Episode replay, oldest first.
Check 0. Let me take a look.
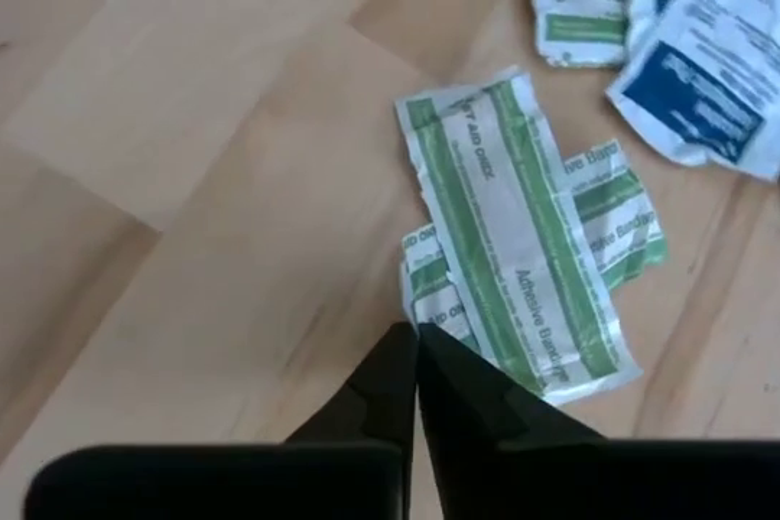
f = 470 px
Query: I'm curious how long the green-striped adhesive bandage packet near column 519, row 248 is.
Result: 8.3 centimetres
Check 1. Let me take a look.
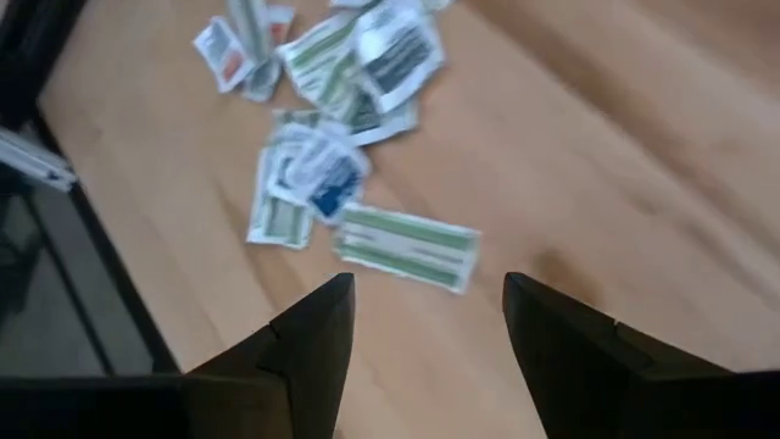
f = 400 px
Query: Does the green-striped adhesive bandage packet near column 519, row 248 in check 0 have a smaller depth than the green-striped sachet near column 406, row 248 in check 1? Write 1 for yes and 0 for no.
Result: 1
